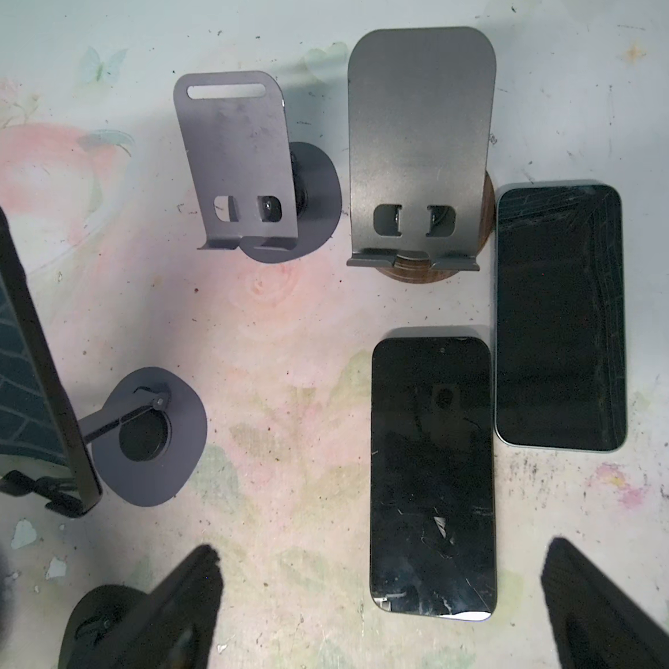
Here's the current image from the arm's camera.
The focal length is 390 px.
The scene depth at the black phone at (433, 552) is 22.3 cm.
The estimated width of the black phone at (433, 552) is 7.0 cm.
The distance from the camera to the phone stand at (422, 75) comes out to 18.0 cm.
